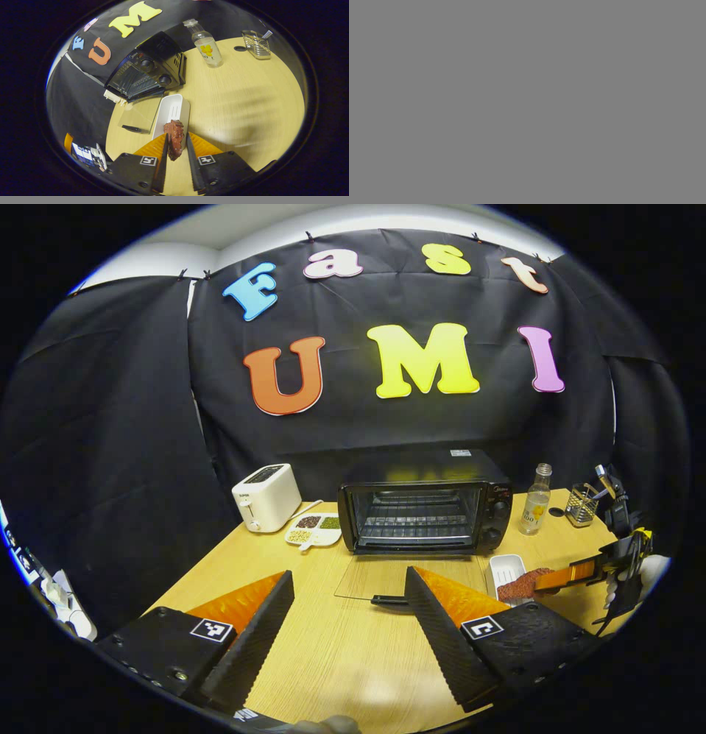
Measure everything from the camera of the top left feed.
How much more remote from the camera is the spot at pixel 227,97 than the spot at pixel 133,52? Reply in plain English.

The depth of the spot at pixel 227,97 minus the depth of the spot at pixel 133,52 comes out to 1.1 in.

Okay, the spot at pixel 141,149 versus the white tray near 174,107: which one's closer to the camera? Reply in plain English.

In the comparison between the spot at pixel 141,149 and the white tray near 174,107, the closer to the camera is the spot at pixel 141,149.

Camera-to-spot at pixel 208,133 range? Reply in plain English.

The distance from the camera to the spot at pixel 208,133 is 6.5 in.

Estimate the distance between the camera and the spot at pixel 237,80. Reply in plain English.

The camera is separated from the spot at pixel 237,80 by 7.0 in.

